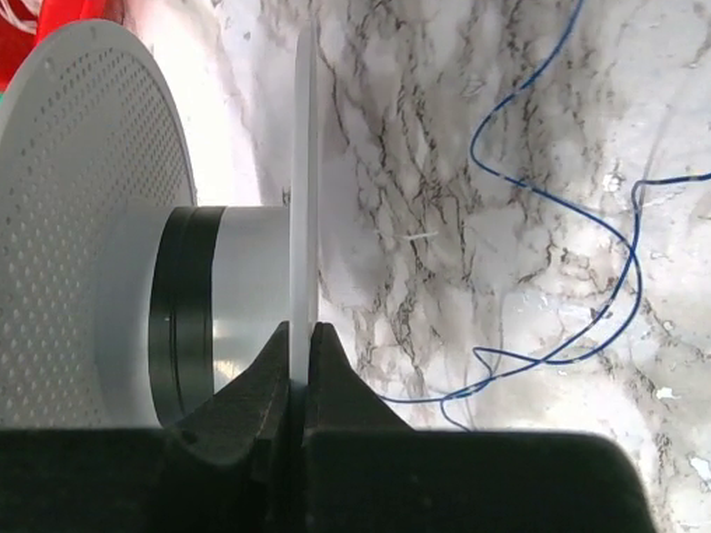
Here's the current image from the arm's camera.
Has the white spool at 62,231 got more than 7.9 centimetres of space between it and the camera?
Yep.

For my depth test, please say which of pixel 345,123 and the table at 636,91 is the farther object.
Pixel 345,123.

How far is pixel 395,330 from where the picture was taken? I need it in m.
0.318 metres.

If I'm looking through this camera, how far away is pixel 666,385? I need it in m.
0.249 metres.

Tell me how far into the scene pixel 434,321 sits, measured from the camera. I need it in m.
0.301 metres.

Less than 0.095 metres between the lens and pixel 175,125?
Nope.

